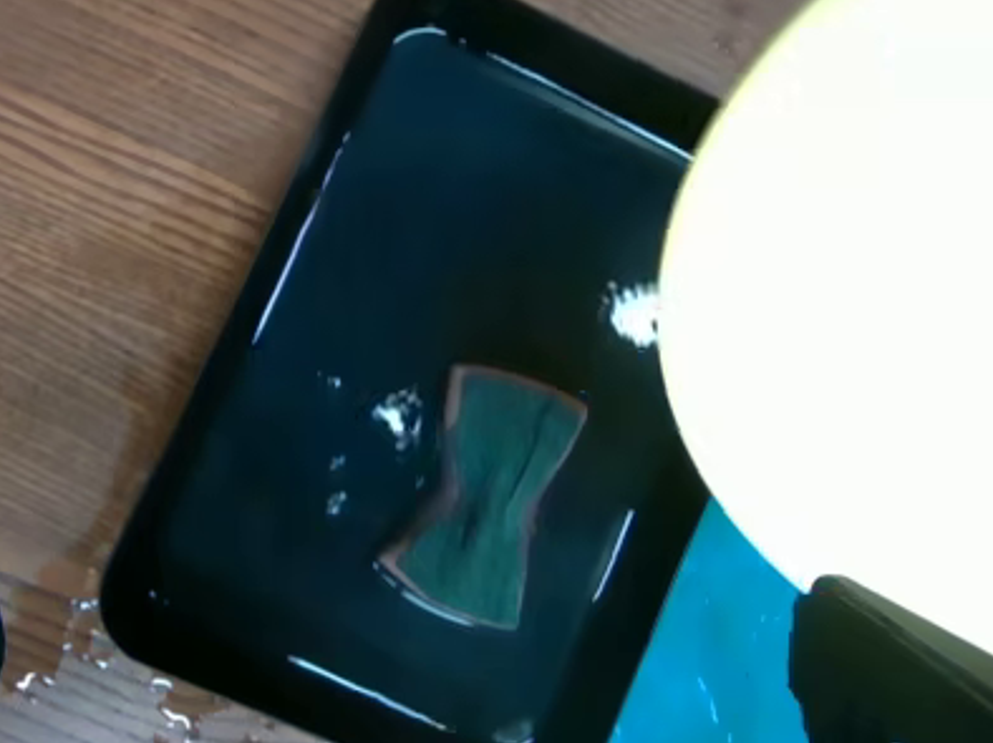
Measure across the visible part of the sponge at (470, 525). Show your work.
Real span ~ 9.2 cm
Opposite edges: (442, 612), (520, 375)
Span in pixels = sqrt((520 - 442)**2 + (612 - 375)**2) = 250 px
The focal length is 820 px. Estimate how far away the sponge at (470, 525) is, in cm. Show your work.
Depth = focal length * real span / span in pixels = 820 * 9.2 / 250 = 30.2 cm
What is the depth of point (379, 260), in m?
0.326
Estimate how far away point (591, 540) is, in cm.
32.7
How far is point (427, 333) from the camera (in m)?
0.327
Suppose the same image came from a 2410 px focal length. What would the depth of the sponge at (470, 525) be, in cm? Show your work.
Depth = focal length * real span / span in pixels = 2410 * 9.2 / 250 = 88.7 cm
